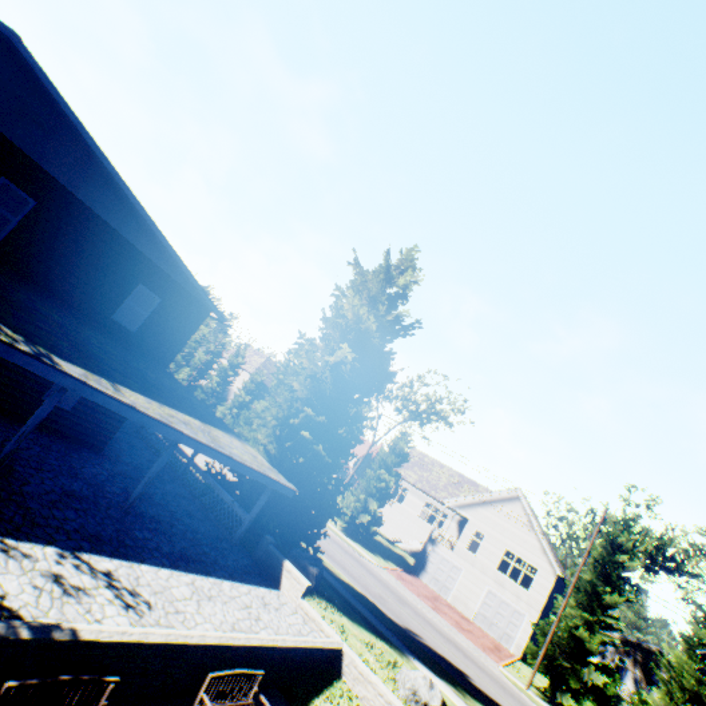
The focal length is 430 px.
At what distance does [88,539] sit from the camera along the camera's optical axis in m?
10.3

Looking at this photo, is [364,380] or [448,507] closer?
[364,380]

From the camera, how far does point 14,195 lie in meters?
19.5

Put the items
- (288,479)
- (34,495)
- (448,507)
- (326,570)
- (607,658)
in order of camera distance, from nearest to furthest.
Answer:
1. (34,495)
2. (288,479)
3. (326,570)
4. (448,507)
5. (607,658)

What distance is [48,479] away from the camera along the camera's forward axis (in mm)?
11785

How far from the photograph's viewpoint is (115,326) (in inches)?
604

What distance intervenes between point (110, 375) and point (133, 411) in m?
1.35

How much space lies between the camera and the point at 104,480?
14.3 meters

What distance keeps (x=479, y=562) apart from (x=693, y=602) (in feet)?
48.1

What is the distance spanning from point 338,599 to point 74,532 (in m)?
12.7

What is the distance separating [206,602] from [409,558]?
35790 millimetres

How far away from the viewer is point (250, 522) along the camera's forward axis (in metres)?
17.2

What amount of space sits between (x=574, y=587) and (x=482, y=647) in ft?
24.5

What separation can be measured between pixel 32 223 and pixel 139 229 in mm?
3167

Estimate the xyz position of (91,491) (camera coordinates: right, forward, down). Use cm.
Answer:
(-791, 1288, 416)

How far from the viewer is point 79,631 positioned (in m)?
6.95

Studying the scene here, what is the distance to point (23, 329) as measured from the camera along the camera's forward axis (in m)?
9.97

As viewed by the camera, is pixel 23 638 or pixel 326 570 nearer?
pixel 23 638

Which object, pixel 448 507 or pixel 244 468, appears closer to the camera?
pixel 244 468

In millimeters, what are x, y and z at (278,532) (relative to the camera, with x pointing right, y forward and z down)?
(-3553, 20577, 8474)

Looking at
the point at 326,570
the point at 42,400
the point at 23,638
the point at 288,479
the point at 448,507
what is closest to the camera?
the point at 23,638

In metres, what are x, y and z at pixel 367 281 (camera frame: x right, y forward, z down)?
(0.62, 19.88, -3.37)

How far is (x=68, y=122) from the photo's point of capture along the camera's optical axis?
12.4 m
